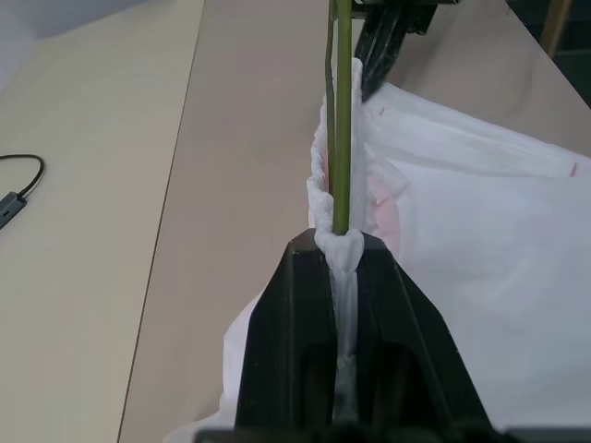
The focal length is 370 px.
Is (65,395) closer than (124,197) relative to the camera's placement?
Yes

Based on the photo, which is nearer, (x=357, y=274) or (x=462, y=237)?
(x=357, y=274)

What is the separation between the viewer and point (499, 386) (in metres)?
0.173

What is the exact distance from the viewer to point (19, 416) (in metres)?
0.266

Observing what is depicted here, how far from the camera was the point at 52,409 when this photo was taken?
261mm

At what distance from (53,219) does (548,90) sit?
0.487 metres

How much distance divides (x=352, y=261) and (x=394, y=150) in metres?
0.222

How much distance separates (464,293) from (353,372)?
0.161 m

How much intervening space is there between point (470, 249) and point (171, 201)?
10.25 inches

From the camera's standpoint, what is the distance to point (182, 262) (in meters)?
0.302

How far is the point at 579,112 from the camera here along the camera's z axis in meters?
0.273

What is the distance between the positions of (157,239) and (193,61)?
283mm

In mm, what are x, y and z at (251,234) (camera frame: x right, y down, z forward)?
(-35, 10, 294)

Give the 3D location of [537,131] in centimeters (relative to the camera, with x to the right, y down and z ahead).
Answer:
(18.4, -6.9, 27.3)

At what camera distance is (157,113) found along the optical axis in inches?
17.33

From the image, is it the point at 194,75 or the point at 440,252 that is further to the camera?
the point at 194,75

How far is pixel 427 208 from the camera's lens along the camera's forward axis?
0.246 metres

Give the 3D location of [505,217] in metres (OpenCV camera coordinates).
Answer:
(0.135, -0.003, 0.231)

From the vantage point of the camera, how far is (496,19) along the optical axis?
35.6 centimetres

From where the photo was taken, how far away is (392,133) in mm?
279

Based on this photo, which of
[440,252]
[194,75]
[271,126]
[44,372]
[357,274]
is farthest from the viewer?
[194,75]

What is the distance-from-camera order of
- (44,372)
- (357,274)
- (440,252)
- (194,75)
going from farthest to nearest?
(194,75), (44,372), (440,252), (357,274)

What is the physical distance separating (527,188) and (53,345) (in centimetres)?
37.8
